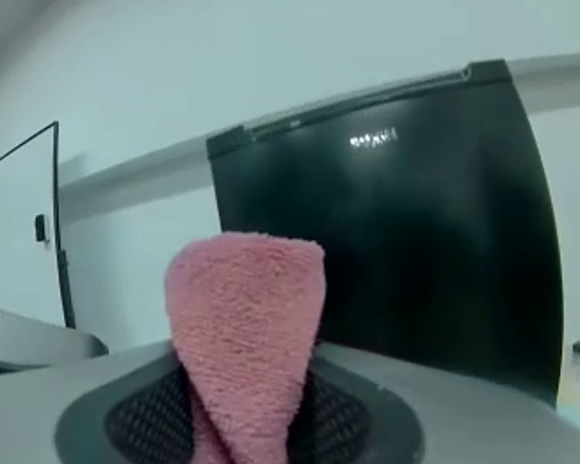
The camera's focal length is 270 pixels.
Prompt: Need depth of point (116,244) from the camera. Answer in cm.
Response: 106 cm from the camera.

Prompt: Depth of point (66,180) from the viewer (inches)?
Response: It's roughly 38 in from the lens.

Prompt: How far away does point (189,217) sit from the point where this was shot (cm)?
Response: Somewhere near 100 cm.

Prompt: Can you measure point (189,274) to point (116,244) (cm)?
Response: It's about 124 cm.

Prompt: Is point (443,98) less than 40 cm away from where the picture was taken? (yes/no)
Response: Yes

